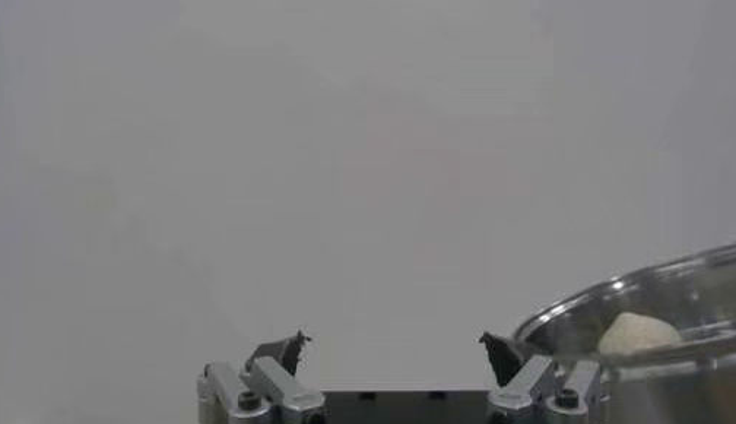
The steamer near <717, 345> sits 25.9 centimetres from the camera.
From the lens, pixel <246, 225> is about 70.7 centimetres away.
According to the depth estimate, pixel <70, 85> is 70.4 centimetres from the camera.
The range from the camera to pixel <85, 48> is 70.6 centimetres.
